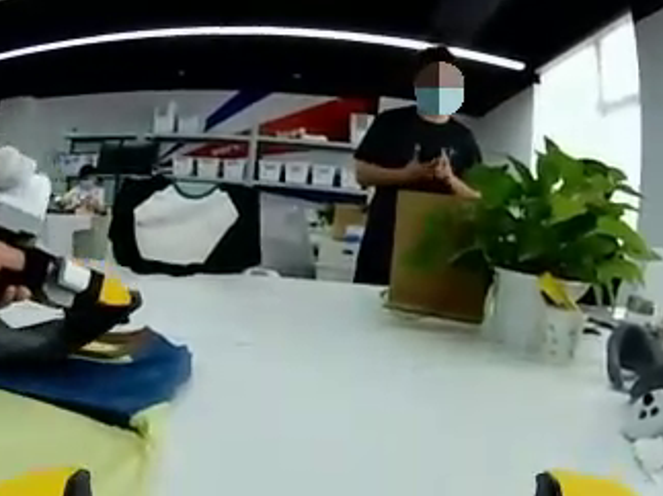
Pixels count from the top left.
> Of the two, the spot at column 271, row 138 and the spot at column 577, row 136, which is closest to the camera?
the spot at column 577, row 136
> I want to know how far the spot at column 185, row 21 is from the camera. (Unit: meters)
3.62 m
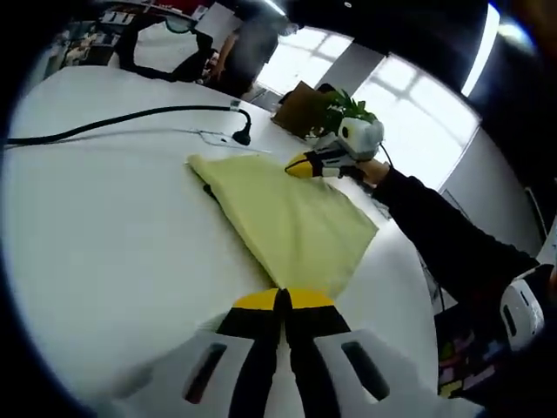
> Of the two, the spot at column 293, row 105 and the spot at column 379, row 324, which is closest to the camera?
the spot at column 379, row 324
> I want to know how far the spot at column 297, row 118 is from the camera. (Unit: meters)
0.84 m
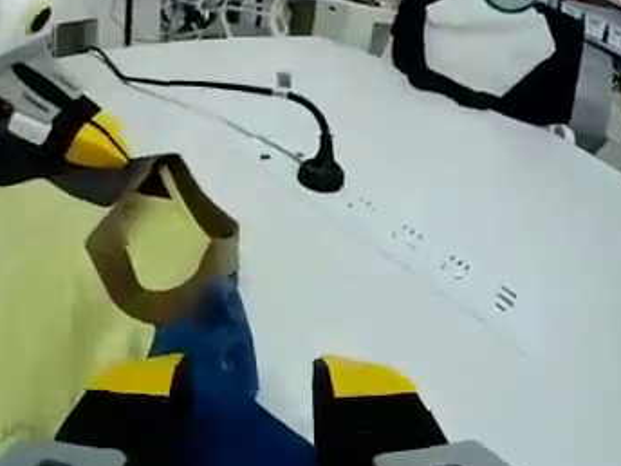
> Of the two, the spot at column 246, row 49 and the spot at column 89, row 338, which is closest to the camera?
the spot at column 89, row 338
> I want to know how far the spot at column 333, row 192 is from the camera. (Unit: meters)
0.29 m
